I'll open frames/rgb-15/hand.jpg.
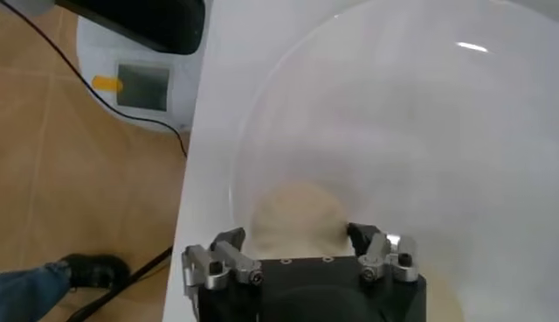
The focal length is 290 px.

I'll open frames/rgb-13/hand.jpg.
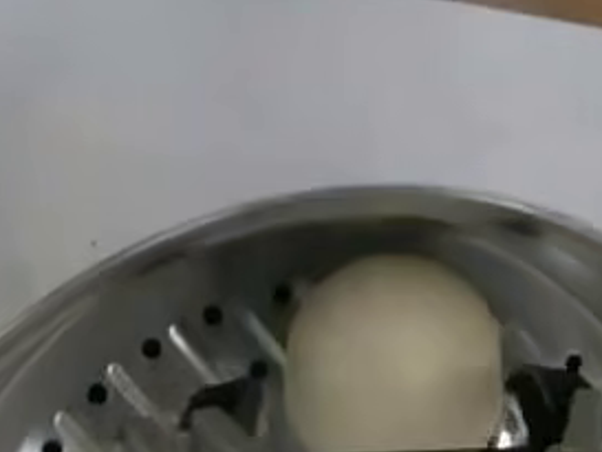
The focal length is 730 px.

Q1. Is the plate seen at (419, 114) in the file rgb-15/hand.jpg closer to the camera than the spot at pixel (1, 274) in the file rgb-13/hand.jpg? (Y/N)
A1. Y.

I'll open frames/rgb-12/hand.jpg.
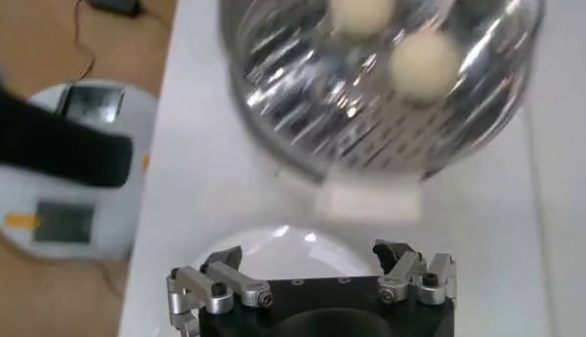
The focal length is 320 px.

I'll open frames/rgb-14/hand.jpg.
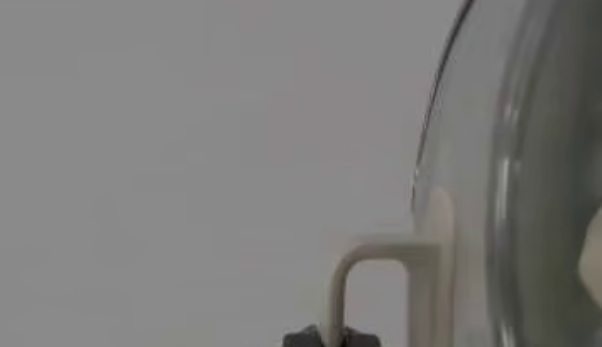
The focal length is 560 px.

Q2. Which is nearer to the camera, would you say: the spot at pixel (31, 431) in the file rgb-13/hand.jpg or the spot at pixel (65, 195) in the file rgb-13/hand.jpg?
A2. The spot at pixel (31, 431) in the file rgb-13/hand.jpg.

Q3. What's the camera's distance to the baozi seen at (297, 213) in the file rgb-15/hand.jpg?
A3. Approximately 0.234 m.

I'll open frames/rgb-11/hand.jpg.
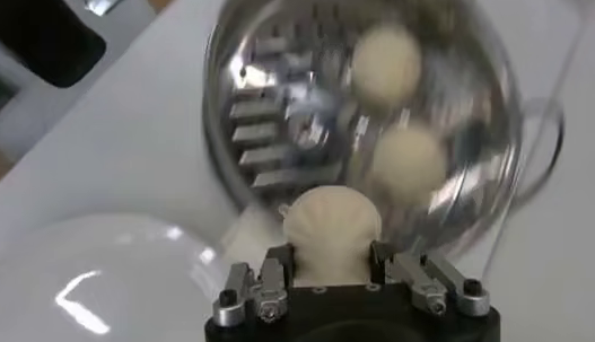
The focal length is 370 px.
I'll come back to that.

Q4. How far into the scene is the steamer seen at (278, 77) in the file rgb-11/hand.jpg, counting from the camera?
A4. Approximately 0.370 m.

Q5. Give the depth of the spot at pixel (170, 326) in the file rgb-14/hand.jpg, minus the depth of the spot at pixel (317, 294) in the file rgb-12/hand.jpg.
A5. 0.379 m.

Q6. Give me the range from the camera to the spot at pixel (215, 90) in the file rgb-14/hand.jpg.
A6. Approximately 0.514 m.

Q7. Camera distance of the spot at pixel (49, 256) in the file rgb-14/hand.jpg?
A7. Approximately 0.528 m.

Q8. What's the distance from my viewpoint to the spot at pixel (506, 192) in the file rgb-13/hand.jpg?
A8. Approximately 0.418 m.

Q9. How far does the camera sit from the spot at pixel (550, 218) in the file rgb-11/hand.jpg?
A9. Approximately 0.617 m.

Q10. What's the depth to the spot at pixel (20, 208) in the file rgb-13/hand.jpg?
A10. Approximately 0.386 m.

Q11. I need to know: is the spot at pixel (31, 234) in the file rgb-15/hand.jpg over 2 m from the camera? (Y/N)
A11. N.

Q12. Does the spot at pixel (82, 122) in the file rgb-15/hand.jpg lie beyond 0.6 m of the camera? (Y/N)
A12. Y.

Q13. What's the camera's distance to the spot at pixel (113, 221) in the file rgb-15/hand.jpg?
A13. Approximately 1.059 m.

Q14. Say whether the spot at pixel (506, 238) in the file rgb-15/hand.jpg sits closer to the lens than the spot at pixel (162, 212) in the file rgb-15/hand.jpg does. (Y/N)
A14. Y.

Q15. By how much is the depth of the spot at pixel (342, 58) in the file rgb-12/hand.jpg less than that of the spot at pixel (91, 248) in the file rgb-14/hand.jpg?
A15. 0.163 m.

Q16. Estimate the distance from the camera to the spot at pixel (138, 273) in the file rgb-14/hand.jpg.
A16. Approximately 0.530 m.

